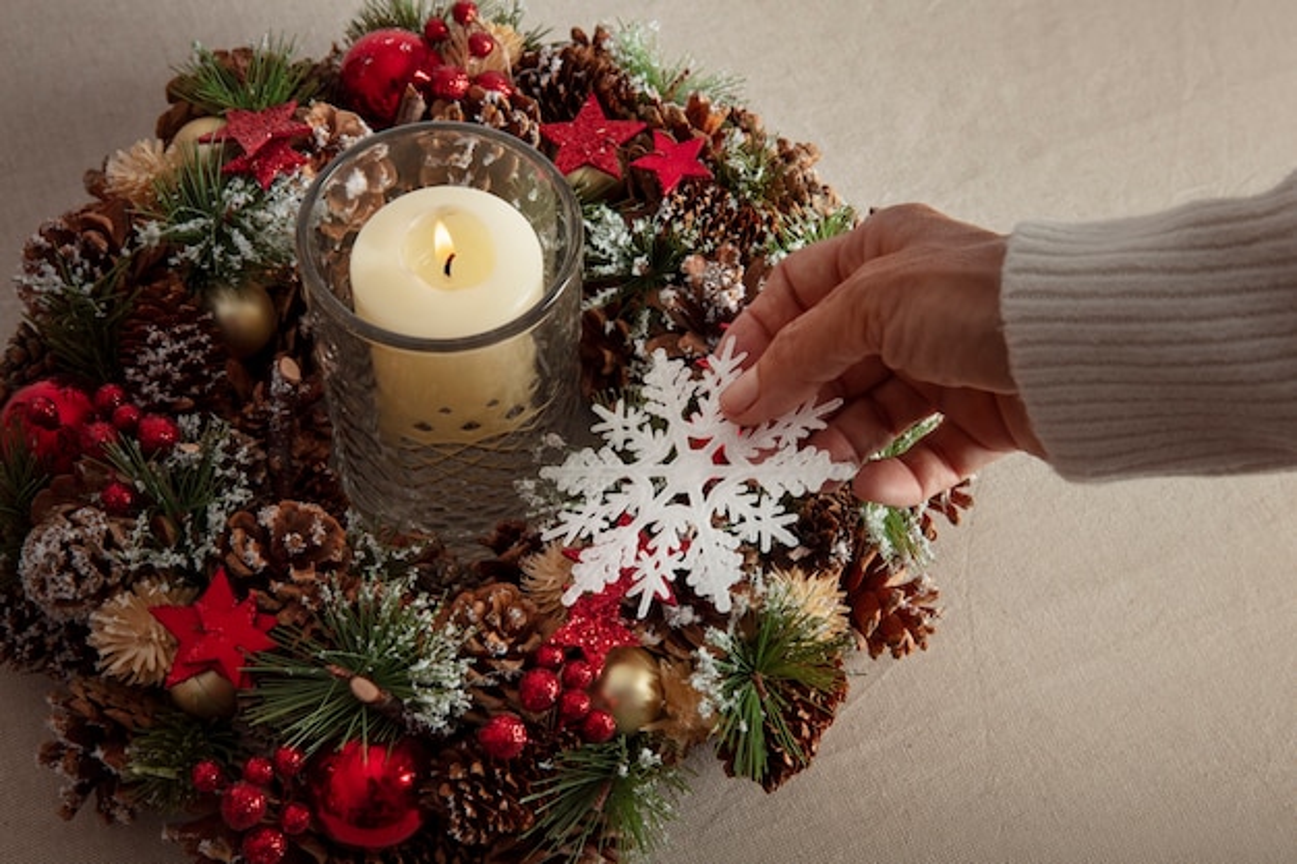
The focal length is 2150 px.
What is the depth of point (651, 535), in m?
0.794
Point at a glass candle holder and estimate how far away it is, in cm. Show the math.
Pixel: (458, 355)
Opposite edges: (438, 123), (454, 550)
Size in pixels = √((454 - 438)² + (550 - 123)²) = 427 px
Actual size ≈ 15.5 cm
Depth = focal length × actual size / size in pixels = 2150 × 15.5 / 427 = 78.0 cm
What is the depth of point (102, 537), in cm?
79.3
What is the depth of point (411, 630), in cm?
77.5
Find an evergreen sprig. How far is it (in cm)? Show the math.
Pixel: (363, 672)
Opposite edges: (249, 707), (458, 645)
Size in pixels = √((458 - 249)² + (707 - 645)²) = 218 px
Actual size ≈ 7.9 cm
Depth = focal length × actual size / size in pixels = 2150 × 7.9 / 218 = 77.9 cm
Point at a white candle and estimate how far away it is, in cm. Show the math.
Pixel: (450, 301)
Opposite edges: (440, 187), (458, 442)
Size in pixels = √((458 - 440)² + (442 - 187)²) = 256 px
Actual size ≈ 9.1 cm
Depth = focal length × actual size / size in pixels = 2150 × 9.1 / 256 = 76.4 cm
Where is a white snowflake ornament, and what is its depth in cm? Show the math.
Pixel: (682, 487)
Opposite edges: (545, 537), (836, 405)
Size in pixels = √((836 - 545)² + (537 - 405)²) = 320 px
Actual size ≈ 11.6 cm
Depth = focal length × actual size / size in pixels = 2150 × 11.6 / 320 = 77.9 cm
